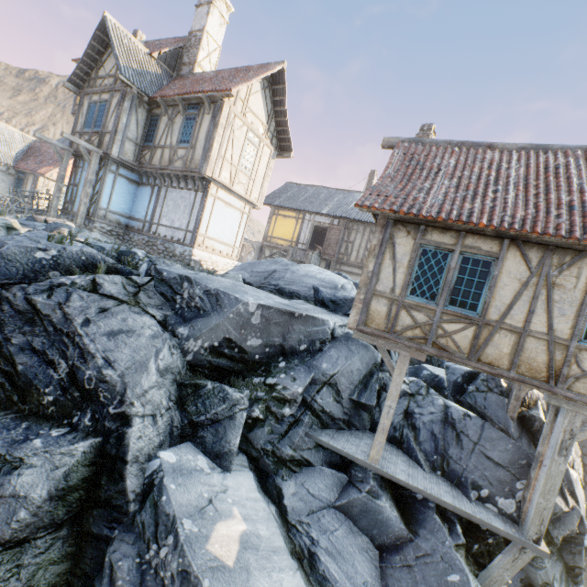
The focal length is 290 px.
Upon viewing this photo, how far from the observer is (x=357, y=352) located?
867 centimetres

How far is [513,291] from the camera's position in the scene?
6250 millimetres

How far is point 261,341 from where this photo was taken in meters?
7.88

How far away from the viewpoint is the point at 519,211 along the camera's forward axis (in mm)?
6309

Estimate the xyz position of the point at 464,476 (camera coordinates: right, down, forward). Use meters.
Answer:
(4.25, 4.55, 7.29)

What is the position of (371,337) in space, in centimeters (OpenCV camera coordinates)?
(199, 113, 745)

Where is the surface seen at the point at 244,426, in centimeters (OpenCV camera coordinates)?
(-127, 343, 761)

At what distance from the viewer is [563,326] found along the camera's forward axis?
5.89 metres

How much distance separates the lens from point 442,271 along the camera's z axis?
22.3 ft

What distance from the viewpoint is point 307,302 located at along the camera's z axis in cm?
961

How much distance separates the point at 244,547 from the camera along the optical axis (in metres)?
5.71

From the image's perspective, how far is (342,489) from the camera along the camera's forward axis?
7.80 meters

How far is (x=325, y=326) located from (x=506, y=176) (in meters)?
5.99

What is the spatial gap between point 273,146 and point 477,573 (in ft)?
55.7

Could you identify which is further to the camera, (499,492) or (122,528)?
(499,492)

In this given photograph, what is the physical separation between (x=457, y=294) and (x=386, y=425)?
11.6 feet

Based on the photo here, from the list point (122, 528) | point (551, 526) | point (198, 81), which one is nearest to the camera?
point (122, 528)

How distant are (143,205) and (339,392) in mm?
12686

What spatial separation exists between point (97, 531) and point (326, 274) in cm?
886

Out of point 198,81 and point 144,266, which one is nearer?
point 144,266

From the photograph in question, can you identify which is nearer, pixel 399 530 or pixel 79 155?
pixel 399 530

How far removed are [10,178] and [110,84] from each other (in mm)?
15579

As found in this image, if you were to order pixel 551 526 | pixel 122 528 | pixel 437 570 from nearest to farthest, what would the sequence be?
pixel 122 528
pixel 437 570
pixel 551 526
